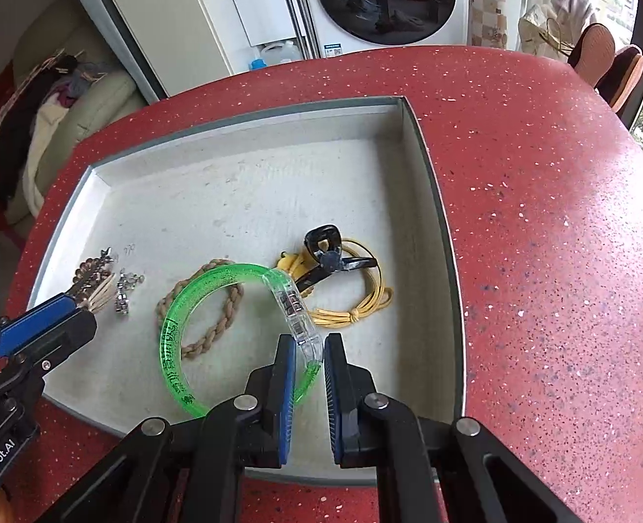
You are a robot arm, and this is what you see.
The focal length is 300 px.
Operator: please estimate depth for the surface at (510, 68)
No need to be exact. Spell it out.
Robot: twenty-four centimetres
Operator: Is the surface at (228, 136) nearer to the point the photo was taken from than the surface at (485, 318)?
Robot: no
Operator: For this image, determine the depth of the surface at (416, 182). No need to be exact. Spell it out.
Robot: sixteen centimetres
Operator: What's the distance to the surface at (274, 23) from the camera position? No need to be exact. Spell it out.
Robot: eighty-nine centimetres
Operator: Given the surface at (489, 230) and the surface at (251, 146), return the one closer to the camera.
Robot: the surface at (489, 230)
